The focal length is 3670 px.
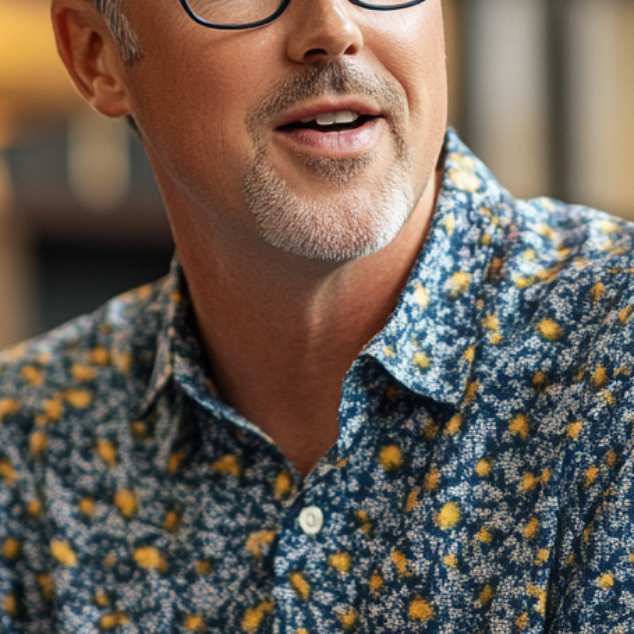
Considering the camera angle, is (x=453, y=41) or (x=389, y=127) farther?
(x=453, y=41)

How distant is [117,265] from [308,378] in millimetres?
3079

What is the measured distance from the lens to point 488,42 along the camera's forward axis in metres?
5.03

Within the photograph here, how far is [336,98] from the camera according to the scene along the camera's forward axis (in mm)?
2148

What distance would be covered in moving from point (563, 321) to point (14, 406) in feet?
1.57

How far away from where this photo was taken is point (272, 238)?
2.17 m

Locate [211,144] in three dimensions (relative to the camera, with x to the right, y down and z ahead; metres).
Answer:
(-0.06, -0.10, 2.22)

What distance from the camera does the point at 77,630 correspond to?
228 cm

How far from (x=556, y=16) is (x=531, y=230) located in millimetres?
2774

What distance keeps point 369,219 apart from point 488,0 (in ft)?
9.59

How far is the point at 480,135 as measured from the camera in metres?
4.98

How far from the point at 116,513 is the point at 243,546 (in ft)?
0.44

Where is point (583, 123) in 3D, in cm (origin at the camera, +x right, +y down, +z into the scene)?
(37, -27, 506)

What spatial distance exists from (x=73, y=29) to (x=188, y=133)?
0.28 m

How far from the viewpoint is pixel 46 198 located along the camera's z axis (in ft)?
16.0

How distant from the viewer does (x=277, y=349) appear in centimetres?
232

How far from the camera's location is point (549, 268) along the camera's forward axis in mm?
2283

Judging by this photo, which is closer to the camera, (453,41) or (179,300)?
(179,300)

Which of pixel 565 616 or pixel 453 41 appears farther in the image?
pixel 453 41

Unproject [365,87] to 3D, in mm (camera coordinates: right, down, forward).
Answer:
(29, -135, 2154)

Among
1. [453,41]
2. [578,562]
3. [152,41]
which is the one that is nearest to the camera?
[578,562]

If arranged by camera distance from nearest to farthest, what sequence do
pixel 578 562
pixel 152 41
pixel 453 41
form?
pixel 578 562
pixel 152 41
pixel 453 41

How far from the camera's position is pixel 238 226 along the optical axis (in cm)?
223
